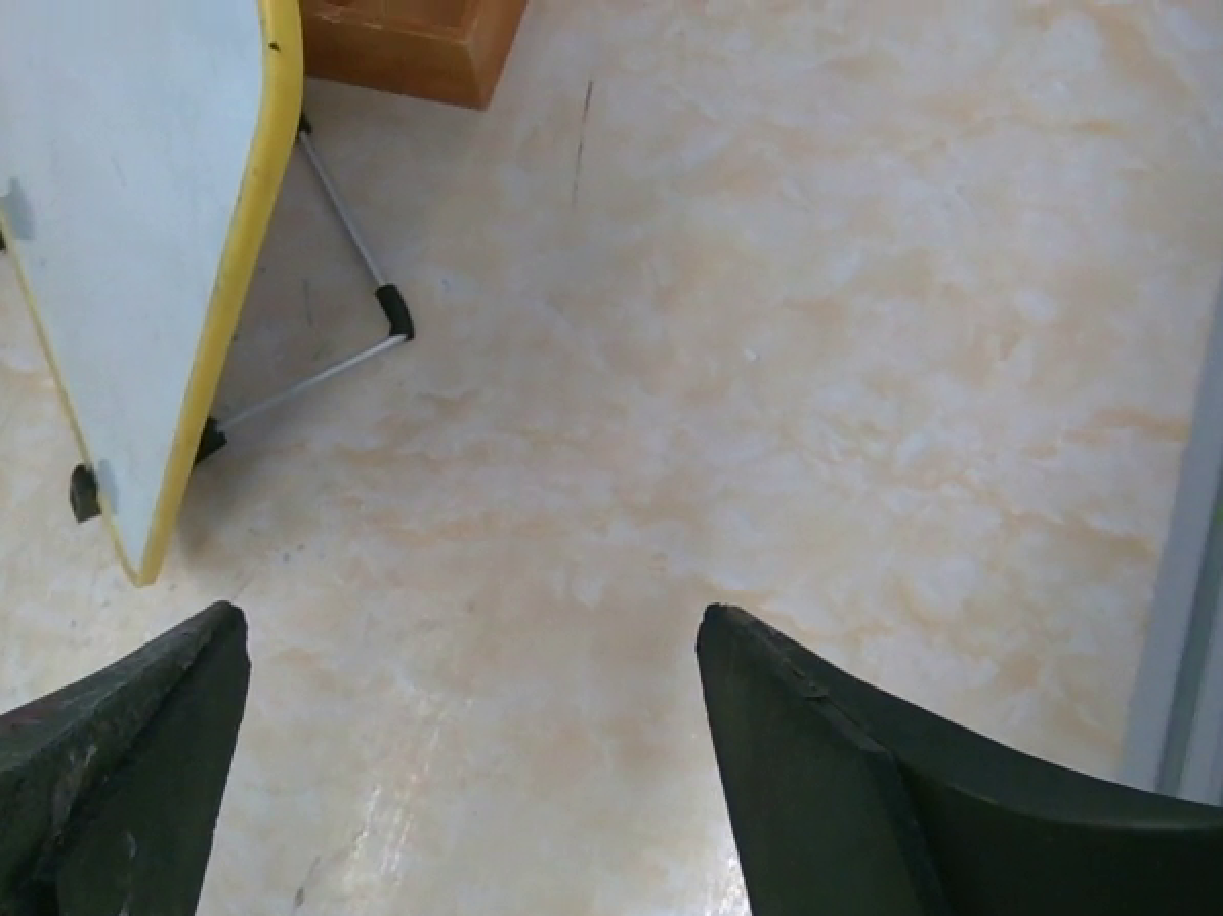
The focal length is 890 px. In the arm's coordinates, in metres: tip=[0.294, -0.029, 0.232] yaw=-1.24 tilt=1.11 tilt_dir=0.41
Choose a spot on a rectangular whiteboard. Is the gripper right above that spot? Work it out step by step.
Rectangular whiteboard: at (125, 101)
Where the gripper would land: (569, 673)
Offset right in the image ≈ -0.102 m
Offset up in the image ≈ 0.138 m
Image right, in the arm's axes = (cos(yaw), sin(yaw)) = (cos(-1.24), sin(-1.24)) = (0.325, -0.946)
Image up, in the arm's axes = (-sin(yaw), cos(yaw)) = (0.946, 0.325)
Move = offset right · image right + offset up · image up = -0.102 · (0.325, -0.946) + 0.138 · (0.946, 0.325) = (0.097, 0.141) m
Goal = tip + move = (0.294, -0.029) + (0.097, 0.141) = (0.391, 0.112) m
Distance to move = √(0.097² + 0.141²) = 0.171 m
Lined up (within 0.02 m)? 0.171 ≥ 0.02, so no
